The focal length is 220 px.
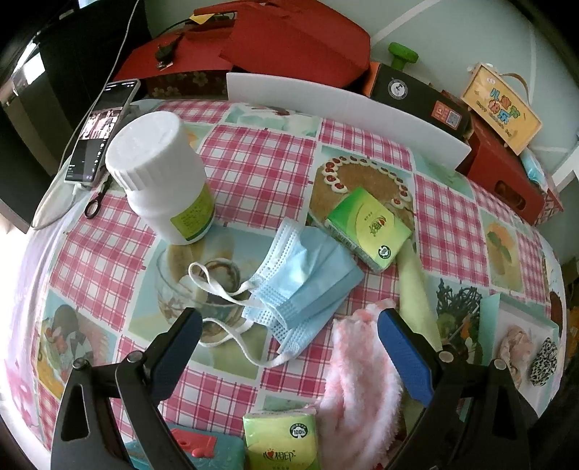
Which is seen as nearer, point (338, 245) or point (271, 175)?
point (338, 245)

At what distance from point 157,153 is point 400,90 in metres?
0.303

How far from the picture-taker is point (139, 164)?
3.27 inches

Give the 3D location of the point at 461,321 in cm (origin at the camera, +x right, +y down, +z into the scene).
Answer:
(17.5, 7.4, 16.5)

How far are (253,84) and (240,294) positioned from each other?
0.954 feet

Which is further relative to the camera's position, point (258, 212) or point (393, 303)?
point (258, 212)

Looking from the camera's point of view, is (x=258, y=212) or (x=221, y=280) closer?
(x=221, y=280)

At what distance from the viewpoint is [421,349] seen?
7.0 centimetres

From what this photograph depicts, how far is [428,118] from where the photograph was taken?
237mm

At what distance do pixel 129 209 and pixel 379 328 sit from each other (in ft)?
0.767

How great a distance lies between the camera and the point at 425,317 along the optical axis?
5.46 inches

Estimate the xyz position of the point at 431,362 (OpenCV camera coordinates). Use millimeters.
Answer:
(53, 42, 62)

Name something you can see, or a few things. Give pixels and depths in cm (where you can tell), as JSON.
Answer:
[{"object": "checked tablecloth", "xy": [260, 173], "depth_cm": 20.6}, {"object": "tissue pack", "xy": [282, 442]}, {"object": "white bottle", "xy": [163, 173], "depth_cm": 9.6}]

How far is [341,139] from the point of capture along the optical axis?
233 millimetres

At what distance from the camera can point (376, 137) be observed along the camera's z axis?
0.245 metres

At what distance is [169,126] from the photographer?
0.302ft

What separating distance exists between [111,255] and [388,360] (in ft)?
0.794

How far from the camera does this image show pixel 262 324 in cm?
15.4
